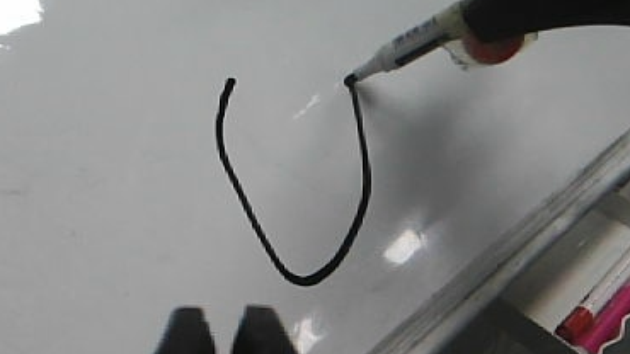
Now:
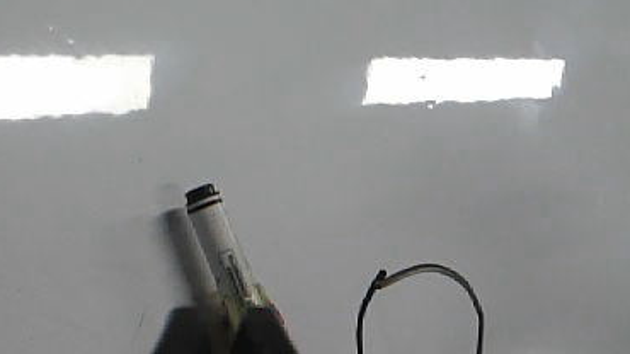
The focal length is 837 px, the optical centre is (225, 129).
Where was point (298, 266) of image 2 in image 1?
[125, 105]
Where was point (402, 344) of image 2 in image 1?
[271, 144]
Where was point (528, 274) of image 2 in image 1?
[390, 27]
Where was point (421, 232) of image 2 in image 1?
[258, 23]
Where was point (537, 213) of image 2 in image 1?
out of view
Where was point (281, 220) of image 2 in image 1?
[89, 63]
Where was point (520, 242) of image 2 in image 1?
out of view
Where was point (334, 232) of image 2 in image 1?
[157, 55]
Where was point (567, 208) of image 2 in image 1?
out of view
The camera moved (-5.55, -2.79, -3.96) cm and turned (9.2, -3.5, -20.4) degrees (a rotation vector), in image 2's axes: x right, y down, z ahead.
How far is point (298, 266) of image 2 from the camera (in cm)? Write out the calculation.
In image 1: (125, 105)
Lens distortion: small
Without the rotation = (125, 105) rotated by (-9.2, 3.5, 20.4) degrees = (166, 213)
Parallax in x = 166 - 298 = -132 px
Pixels from centre = 166 - 225 = -59 px
Depth = (focal length · move right - pixels from centre · move ahead) / parallax = (837 · (-5.55) - (-59) · (-3.96)) / (-132) = (-4645.35 - 233.64) / (-132) = -4878.99 / (-132) = 37.0 cm
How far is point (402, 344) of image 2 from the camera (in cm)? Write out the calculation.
In image 1: (271, 144)
Lens distortion: small
Without the rotation = (271, 144) rotated by (-9.2, 3.5, 20.4) degrees = (290, 302)
Parallax in x = 290 - 402 = -112 px
Pixels from centre = 290 - 225 = 65 px
Depth = (focal length · move right - pixels from centre · move ahead) / parallax = (837 · (-5.55) - 65 · (-3.96)) / (-112) = (-4645.35 - (-257.4)) / (-112) = -4387.95 / (-112) = 39.2 cm
